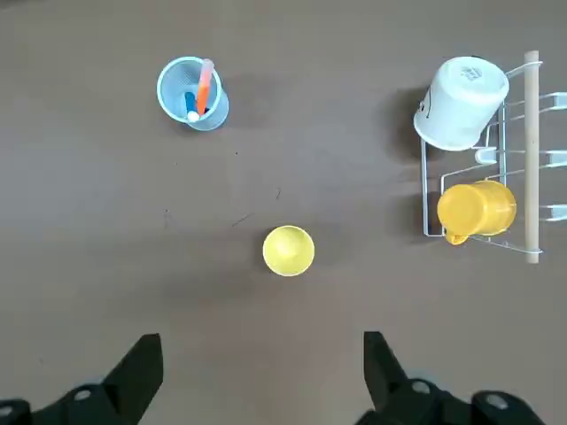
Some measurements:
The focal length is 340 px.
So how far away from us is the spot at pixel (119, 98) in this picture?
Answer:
571 mm
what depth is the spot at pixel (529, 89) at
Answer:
404 mm
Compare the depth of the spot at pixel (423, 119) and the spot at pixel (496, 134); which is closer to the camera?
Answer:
The spot at pixel (423, 119)
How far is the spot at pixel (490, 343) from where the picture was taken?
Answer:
595 mm
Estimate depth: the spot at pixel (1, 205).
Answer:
592 mm
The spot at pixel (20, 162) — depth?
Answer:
584 mm
